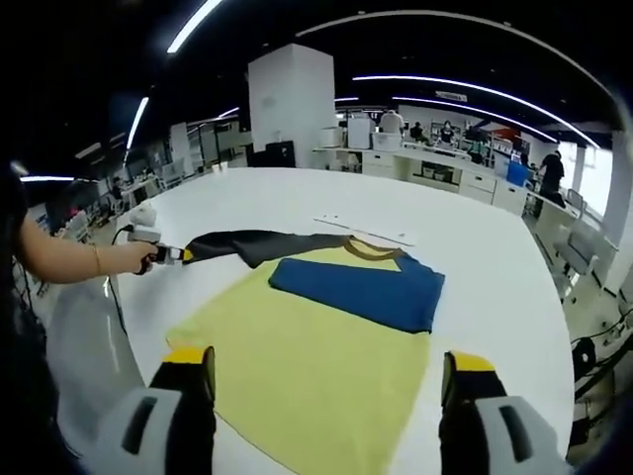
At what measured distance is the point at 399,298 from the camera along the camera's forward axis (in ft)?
1.074

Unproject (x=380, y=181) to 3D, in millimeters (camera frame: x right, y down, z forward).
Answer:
(270, -368, 965)

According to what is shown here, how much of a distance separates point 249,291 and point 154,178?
5.289m

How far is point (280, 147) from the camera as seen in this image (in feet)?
8.008

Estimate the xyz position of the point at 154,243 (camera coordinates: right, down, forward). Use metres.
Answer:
(-0.362, -0.025, 0.331)

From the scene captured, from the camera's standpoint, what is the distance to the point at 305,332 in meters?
0.287

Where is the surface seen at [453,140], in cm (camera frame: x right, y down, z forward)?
(330.3, -299.8, 404.2)

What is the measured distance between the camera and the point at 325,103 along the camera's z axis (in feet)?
8.590

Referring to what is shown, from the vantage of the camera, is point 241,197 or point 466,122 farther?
point 466,122

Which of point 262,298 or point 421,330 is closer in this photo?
point 421,330

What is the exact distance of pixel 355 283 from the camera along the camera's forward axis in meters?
0.367

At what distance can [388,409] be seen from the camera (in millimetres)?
184

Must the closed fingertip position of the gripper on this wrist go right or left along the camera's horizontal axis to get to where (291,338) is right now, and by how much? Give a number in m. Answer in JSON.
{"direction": "left", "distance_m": 0.061}

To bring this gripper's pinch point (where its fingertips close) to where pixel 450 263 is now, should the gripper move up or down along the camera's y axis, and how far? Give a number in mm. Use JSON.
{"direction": "up", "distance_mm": 37}

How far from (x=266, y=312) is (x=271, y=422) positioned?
0.178 m

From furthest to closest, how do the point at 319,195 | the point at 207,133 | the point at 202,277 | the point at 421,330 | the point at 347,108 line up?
the point at 347,108
the point at 207,133
the point at 319,195
the point at 202,277
the point at 421,330

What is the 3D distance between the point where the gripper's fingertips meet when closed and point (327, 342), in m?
0.158

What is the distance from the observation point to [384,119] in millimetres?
3435

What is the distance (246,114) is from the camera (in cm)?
263.8

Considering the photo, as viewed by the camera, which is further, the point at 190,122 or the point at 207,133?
the point at 207,133

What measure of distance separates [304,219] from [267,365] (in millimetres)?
450

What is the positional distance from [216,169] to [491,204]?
106.24 inches

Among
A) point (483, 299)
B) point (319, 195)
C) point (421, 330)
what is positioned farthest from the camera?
point (319, 195)

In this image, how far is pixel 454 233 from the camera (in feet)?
1.710

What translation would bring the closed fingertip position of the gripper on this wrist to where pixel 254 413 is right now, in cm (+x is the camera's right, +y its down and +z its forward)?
(-9.5, 12.9, 5.5)

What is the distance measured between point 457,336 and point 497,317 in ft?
0.361
